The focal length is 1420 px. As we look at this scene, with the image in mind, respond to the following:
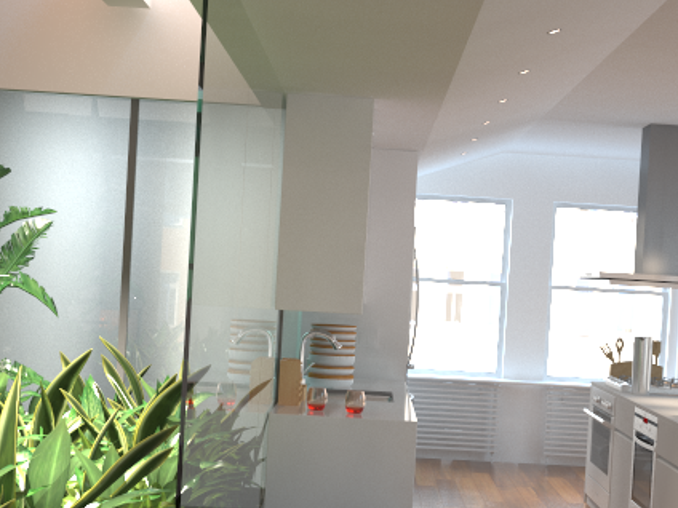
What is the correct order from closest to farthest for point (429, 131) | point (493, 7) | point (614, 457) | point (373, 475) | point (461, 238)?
1. point (493, 7)
2. point (373, 475)
3. point (429, 131)
4. point (614, 457)
5. point (461, 238)

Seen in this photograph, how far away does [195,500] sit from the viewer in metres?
3.86

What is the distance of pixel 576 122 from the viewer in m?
9.07

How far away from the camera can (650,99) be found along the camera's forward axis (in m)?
7.78

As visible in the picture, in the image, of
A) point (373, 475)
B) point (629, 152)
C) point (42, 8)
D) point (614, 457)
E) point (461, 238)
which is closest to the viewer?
point (373, 475)

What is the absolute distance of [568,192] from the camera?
1152 centimetres

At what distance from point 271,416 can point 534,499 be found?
3.65m

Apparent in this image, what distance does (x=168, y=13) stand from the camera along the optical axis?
707 centimetres

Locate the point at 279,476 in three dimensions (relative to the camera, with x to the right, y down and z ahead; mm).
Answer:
(-271, 1015, 6450)

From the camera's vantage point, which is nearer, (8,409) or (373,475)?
(8,409)

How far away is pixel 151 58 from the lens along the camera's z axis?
7072 millimetres

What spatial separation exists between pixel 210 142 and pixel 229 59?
441 millimetres

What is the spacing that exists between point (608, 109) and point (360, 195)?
2459 mm

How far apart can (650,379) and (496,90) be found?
2736 millimetres

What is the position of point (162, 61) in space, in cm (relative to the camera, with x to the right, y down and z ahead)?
(-86, -94, 707)

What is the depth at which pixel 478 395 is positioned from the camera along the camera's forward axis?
37.7ft

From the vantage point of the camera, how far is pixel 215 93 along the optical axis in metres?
3.80

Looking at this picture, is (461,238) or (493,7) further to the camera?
(461,238)

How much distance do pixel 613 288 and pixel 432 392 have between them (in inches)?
68.0

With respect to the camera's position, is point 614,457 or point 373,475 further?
point 614,457

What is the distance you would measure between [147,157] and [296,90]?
1.12 metres

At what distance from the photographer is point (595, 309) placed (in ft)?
38.1

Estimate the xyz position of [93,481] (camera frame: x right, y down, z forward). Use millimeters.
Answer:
(-757, 706, 4428)
